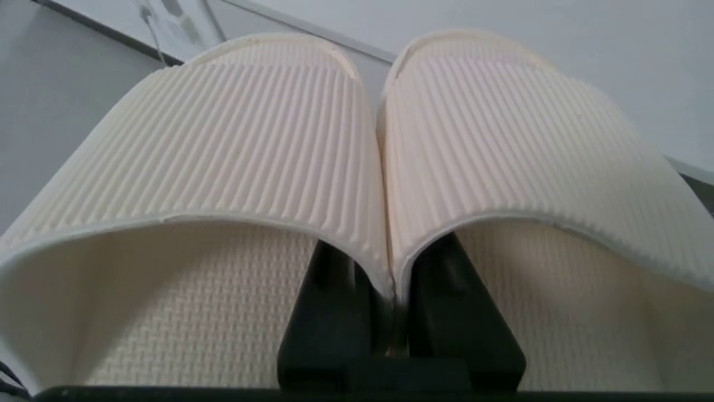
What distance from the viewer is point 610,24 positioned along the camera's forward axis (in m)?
0.307

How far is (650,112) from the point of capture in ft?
0.881

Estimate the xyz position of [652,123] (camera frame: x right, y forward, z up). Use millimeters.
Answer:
(219, 264, 55)

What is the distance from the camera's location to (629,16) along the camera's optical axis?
30.8 cm

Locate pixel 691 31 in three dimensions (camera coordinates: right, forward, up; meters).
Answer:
(0.276, 0.296, 0.136)

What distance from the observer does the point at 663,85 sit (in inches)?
10.89

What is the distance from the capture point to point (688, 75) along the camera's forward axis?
27.8 cm

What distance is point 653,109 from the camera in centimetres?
26.9

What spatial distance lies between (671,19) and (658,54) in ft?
0.139

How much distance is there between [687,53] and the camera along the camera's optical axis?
0.287 metres

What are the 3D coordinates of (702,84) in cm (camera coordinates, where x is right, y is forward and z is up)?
(26.4, 27.4, 8.6)

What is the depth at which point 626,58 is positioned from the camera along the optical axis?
290mm

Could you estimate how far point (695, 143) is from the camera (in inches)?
9.99
